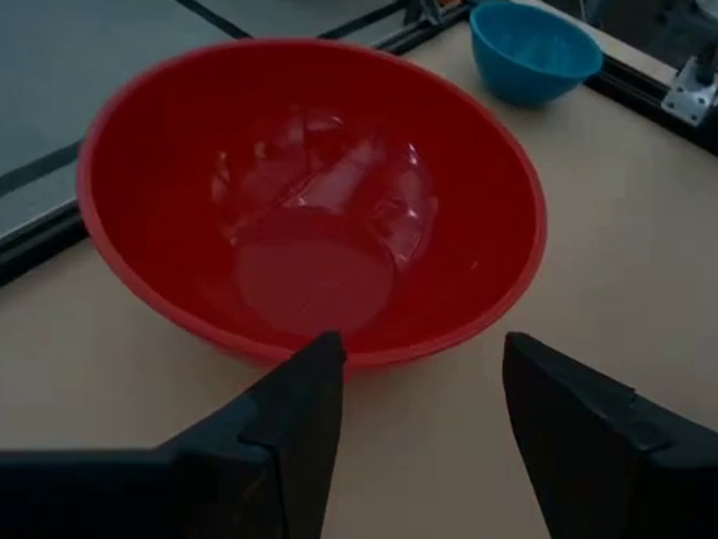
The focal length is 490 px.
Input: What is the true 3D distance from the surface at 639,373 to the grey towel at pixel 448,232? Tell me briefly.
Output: I don't see any grey towel in this image.
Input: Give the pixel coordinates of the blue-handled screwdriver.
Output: I'd need a view that shows the blue-handled screwdriver, and this one doesn't.
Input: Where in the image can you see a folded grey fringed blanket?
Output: I can't tell, because I don't see any folded grey fringed blanket.
Input: What's the distance between the surface at 617,331 and the surface at 117,294? Use a full sentence.
Output: A string stretched from the surface at 617,331 to the surface at 117,294 would measure 15.0 in.
Input: Give the depth of the red bowl at pixel 311,210 relative to the camera. Use a full sentence.
Output: The depth of the red bowl at pixel 311,210 is 14.5 in.
Input: Would the surface at 649,196 be farther from the viewpoint than the surface at 65,393?
Output: yes
